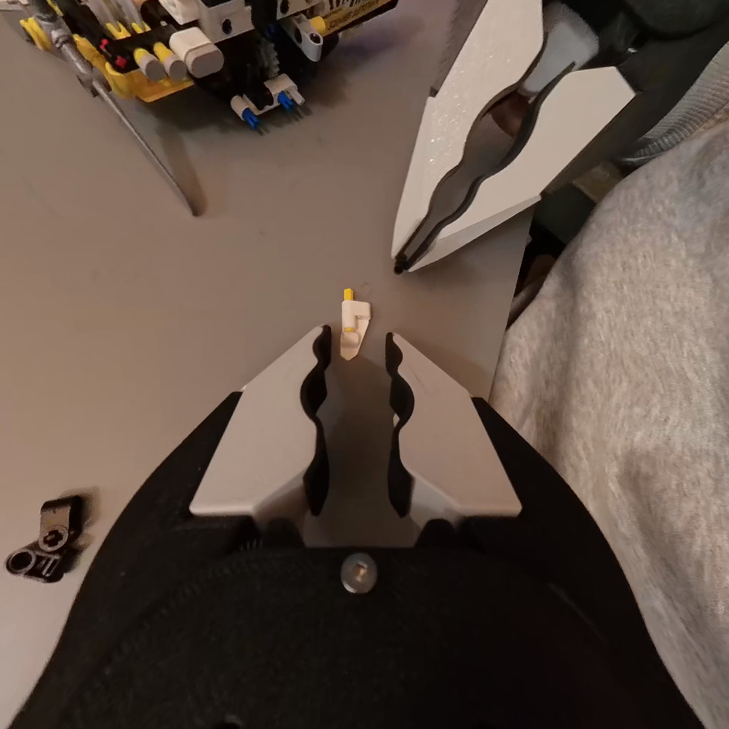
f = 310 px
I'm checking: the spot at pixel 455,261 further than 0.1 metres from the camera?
Yes
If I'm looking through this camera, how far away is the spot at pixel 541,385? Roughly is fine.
0.17 metres
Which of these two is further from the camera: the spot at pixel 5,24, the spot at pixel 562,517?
The spot at pixel 5,24
